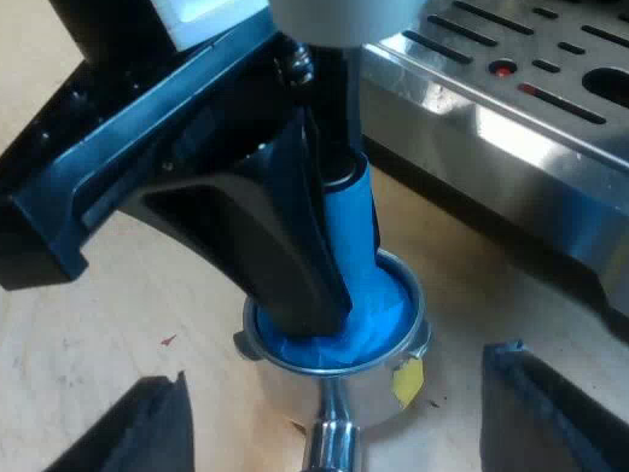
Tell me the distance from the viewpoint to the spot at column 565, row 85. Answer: About 10.9 inches.
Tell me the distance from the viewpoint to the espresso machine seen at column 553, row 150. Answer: About 10.1 inches.
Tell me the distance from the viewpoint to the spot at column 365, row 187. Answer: About 8.0 inches.
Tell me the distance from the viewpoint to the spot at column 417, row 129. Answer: About 11.5 inches.
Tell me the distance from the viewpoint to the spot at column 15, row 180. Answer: About 5.2 inches.
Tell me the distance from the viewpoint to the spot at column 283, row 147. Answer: About 6.6 inches.
